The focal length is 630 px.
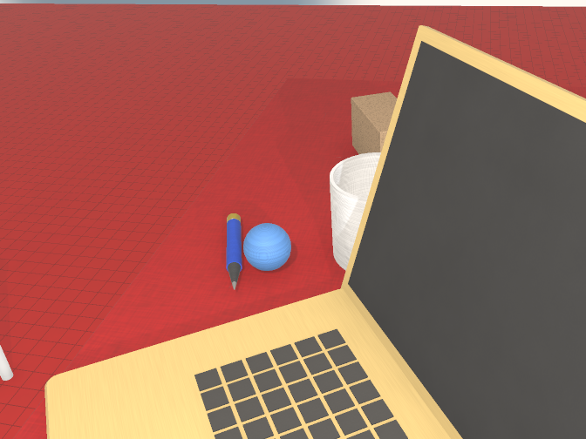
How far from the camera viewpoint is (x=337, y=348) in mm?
461

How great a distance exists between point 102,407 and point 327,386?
0.154m

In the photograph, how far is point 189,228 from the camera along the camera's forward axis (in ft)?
2.103

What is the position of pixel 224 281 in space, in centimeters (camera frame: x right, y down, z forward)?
(-6.1, 5.5, 56.2)

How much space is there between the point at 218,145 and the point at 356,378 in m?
2.429

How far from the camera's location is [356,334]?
47.4 cm

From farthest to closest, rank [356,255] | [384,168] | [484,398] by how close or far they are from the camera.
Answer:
[356,255], [384,168], [484,398]

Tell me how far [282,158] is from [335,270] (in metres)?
0.234

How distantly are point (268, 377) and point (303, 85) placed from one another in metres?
0.610

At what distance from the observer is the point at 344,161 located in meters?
0.566

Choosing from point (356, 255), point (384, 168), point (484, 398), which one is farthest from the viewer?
point (356, 255)

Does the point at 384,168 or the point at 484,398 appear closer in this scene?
the point at 484,398

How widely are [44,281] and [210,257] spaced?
1.611 m

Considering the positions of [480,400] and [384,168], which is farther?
[384,168]

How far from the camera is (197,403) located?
430 millimetres

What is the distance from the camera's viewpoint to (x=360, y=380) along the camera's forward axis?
0.435 metres

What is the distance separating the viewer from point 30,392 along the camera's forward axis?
5.352 ft

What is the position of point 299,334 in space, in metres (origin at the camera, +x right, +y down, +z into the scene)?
(0.005, 0.087, 0.479)

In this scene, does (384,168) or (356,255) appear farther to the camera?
(356,255)

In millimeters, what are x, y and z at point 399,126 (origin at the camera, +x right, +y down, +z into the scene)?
(77, -67, 448)

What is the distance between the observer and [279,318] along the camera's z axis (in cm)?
49.7

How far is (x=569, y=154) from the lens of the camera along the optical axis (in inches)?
12.12

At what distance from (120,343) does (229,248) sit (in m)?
0.131
